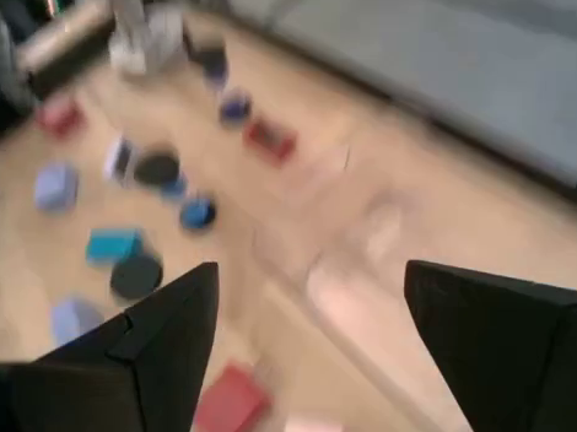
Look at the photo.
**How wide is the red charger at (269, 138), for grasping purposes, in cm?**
4.1 cm.

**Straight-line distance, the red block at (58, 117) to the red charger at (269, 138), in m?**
0.339 m.

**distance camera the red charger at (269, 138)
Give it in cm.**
47.3 cm.

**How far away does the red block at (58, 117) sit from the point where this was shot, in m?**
0.586 m.

